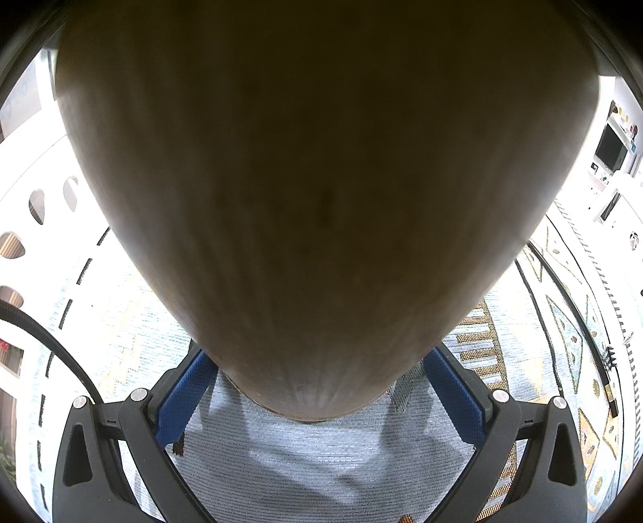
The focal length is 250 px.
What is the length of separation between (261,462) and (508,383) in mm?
132

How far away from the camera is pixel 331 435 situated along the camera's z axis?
0.295 ft

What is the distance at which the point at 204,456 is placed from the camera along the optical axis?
0.250ft

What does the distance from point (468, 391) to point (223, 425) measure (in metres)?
0.103

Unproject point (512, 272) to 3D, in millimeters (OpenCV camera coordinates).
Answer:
(143, 2, 141)

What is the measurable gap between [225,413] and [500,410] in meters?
0.114

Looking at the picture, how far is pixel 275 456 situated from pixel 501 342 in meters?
0.133

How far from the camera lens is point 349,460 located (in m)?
0.081

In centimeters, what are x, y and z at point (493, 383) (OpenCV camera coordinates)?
(9.3, 6.0, 9.7)

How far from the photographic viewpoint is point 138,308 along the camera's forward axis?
11.6cm

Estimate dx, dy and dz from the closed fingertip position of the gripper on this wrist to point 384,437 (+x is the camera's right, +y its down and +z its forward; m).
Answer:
(0.029, 0.039, -0.042)

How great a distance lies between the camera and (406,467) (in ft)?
0.252

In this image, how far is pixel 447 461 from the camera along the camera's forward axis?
3.06 inches

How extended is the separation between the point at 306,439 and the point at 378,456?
3.3 centimetres

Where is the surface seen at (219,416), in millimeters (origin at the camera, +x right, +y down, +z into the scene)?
(-45, 67, 91)

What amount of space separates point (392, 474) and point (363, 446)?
19 mm

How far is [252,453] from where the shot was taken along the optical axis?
0.081 metres

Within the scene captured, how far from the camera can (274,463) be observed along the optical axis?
7.9 centimetres

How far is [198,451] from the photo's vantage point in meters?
0.077
